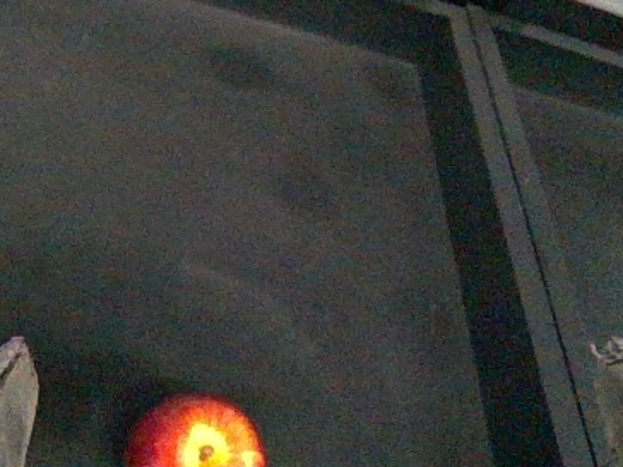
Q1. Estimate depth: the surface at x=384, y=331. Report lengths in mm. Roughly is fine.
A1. Maybe 545 mm.

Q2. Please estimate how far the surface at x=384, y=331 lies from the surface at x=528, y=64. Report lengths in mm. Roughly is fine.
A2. Roughly 400 mm.

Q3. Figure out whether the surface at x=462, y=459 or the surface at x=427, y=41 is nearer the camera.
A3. The surface at x=462, y=459 is closest.

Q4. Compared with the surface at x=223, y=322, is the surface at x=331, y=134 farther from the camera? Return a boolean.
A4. true

